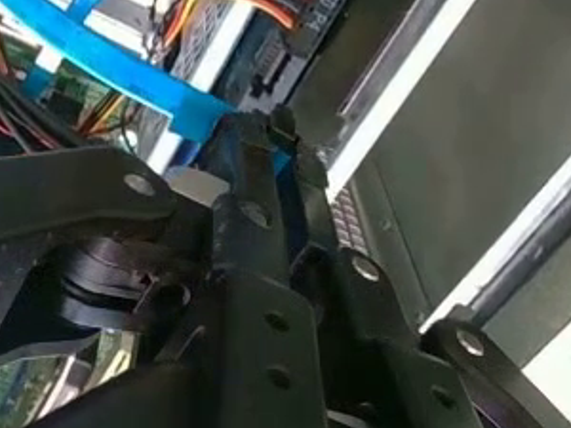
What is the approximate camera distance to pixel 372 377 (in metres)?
0.102

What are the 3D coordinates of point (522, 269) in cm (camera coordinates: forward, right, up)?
(18.2, 5.5, -1.3)

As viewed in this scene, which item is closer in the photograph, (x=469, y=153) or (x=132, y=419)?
(x=132, y=419)

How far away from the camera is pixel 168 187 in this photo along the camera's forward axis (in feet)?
0.381

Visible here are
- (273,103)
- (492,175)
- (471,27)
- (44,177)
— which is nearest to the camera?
(44,177)

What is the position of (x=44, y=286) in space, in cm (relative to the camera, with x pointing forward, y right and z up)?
(10.3, -3.4, -1.0)

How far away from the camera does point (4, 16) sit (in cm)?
27.1

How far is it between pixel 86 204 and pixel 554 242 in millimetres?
117

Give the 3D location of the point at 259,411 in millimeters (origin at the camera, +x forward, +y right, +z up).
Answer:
(75, -3, -20)

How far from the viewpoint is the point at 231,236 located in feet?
0.361

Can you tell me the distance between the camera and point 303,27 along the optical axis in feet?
0.502

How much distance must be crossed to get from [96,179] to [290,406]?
0.147 feet

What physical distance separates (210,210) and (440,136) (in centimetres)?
16.8

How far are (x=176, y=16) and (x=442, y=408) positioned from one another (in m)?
0.188

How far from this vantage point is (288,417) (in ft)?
0.251

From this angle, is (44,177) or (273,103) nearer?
(44,177)

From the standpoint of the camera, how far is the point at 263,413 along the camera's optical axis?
0.075m

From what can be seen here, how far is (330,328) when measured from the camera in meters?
0.119

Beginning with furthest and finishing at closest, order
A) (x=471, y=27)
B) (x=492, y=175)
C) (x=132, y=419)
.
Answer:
1. (x=471, y=27)
2. (x=492, y=175)
3. (x=132, y=419)

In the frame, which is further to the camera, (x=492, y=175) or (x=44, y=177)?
(x=492, y=175)

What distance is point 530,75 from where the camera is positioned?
0.232 metres

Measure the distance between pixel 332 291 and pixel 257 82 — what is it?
2.58 inches
